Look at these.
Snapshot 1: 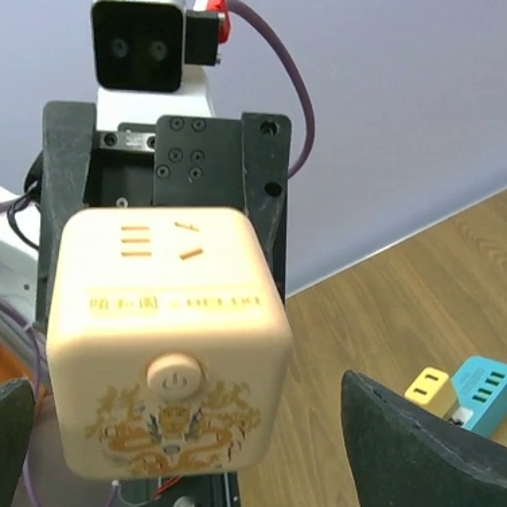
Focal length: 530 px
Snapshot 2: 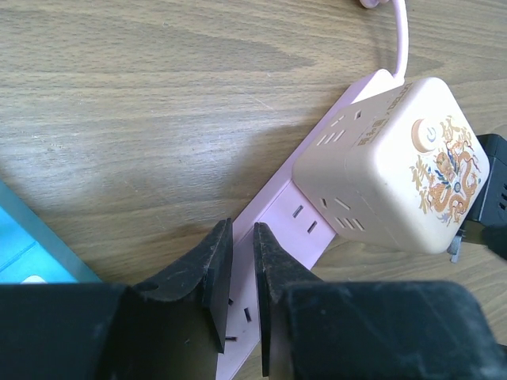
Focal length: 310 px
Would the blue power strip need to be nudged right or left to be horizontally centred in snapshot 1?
left
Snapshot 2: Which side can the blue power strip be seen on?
left
